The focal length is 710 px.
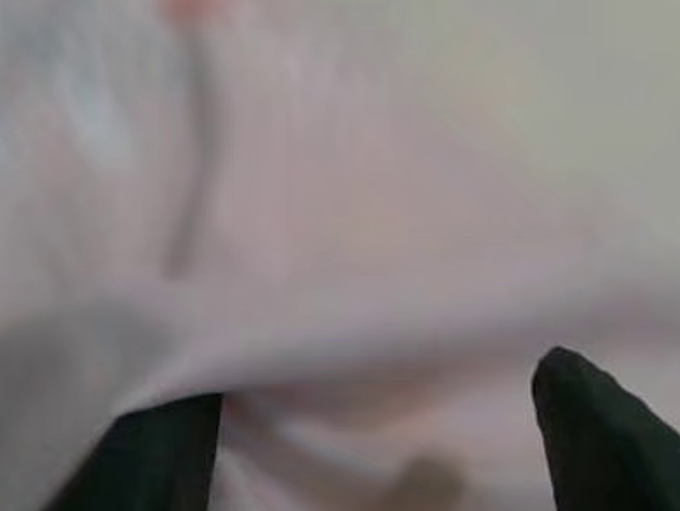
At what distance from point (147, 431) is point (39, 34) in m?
0.174

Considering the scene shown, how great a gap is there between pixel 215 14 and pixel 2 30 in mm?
76

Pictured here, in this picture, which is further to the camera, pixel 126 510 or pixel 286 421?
pixel 286 421

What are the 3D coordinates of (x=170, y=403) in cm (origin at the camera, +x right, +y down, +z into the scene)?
(-2.0, 1.7, 8.2)

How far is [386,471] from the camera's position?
0.119 m

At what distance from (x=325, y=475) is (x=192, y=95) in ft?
0.446

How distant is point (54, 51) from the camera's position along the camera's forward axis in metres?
0.207

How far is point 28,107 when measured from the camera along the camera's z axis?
0.187 m

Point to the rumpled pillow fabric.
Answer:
(332, 231)

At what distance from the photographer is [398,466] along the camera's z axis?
120 millimetres

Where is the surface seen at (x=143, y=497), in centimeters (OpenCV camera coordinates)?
(-2.0, 2.4, 7.0)

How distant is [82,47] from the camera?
21.4cm

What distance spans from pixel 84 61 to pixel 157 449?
16.3 cm

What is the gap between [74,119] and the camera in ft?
0.612

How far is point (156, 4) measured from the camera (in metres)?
0.252

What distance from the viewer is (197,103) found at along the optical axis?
0.690 ft

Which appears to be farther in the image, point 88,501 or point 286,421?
point 286,421
